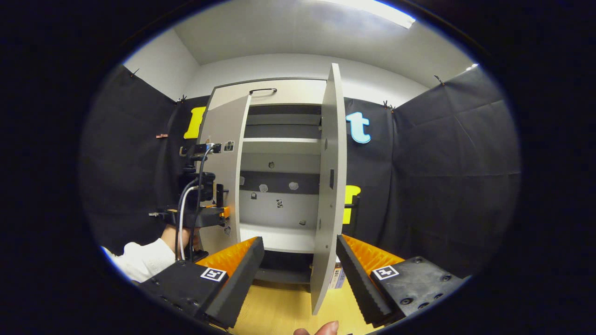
[request] How much farther from the viewer is the point at (276,122) than the point at (280,115)?
[reply] approximately 10.2 cm
[request] What's the camera depth reading for the point at (372,164)?
[reply] approximately 90.2 cm
[request] The point at (301,107): more than 24 cm from the lens or not? True or false?
[reply] true
[request] I need the depth offset of the point at (293,162) relative to the point at (334,214), please.
[reply] approximately 52.1 cm
[request] What distance separates the point at (359,122) from the camera?
[reply] approximately 91.7 cm
[request] I need the actual distance from the point at (372,164) to the point at (334,214), not the on-screen one.
[reply] approximately 80.6 cm
